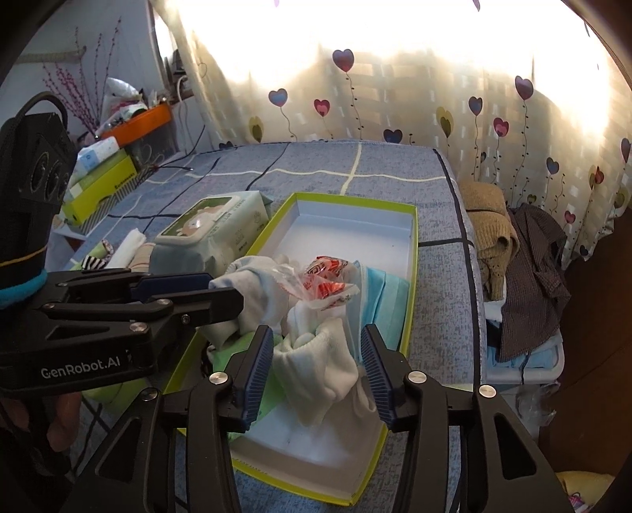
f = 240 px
Give an estimate of the distance between the surface at (x=354, y=222) and the green-rimmed box at (x=414, y=253). Use cm. Leave out the unit.

10.0

Depth-wise, which is further back, the surface at (x=271, y=148) or the white sock at (x=320, y=359)?

surface at (x=271, y=148)

What's the camera depth reading for the blue face mask at (x=385, y=304) (cm)? Leave out the unit.

17.9

Figure out whether the green-rimmed box at (x=414, y=253) or the light blue sock at (x=253, y=290) is nearer the camera.

light blue sock

